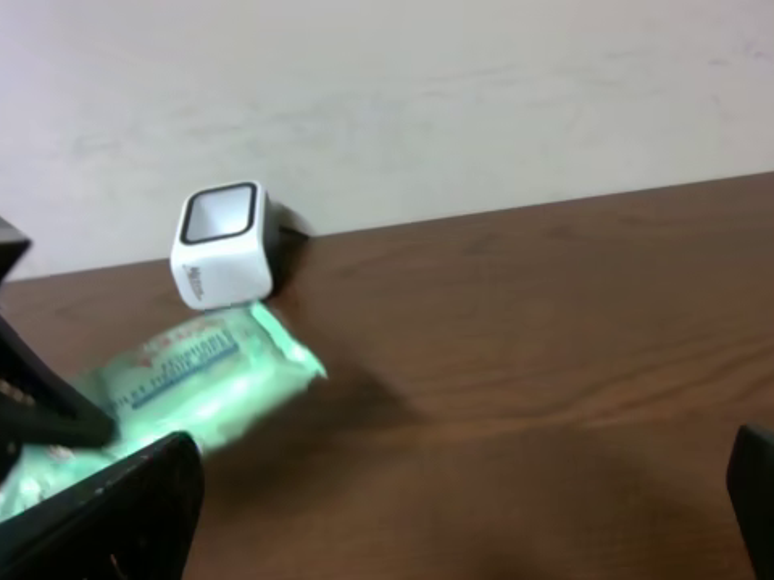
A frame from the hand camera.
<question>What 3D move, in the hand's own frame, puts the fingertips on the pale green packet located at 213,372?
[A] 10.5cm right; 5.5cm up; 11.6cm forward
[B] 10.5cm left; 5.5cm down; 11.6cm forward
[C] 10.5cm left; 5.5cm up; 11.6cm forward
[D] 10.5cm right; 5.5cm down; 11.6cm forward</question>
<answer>[B] 10.5cm left; 5.5cm down; 11.6cm forward</answer>
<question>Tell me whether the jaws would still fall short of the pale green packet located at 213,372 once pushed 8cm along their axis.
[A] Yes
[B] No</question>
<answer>[A] Yes</answer>
